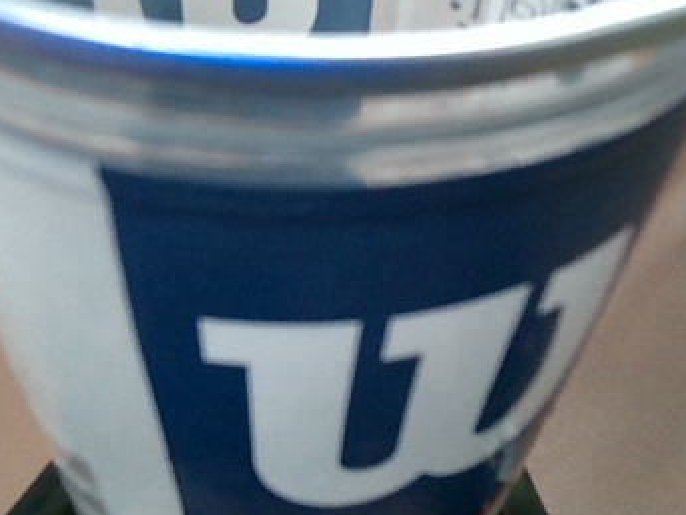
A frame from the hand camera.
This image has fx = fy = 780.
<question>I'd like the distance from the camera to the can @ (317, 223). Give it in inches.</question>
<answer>The can @ (317, 223) lies at roughly 2.3in from the camera.</answer>
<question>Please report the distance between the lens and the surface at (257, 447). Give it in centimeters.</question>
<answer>From the lens, the surface at (257, 447) is about 7.6cm away.</answer>
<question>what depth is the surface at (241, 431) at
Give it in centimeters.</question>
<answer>Looking through the camera, the surface at (241, 431) is about 7.4cm away.</answer>
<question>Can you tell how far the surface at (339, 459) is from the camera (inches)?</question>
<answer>The range from the camera to the surface at (339, 459) is 3.1in.</answer>
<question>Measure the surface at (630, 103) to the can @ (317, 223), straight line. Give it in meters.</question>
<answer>The actual distance between the surface at (630, 103) and the can @ (317, 223) is close to 0.027m.</answer>
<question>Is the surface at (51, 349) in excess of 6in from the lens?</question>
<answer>no</answer>
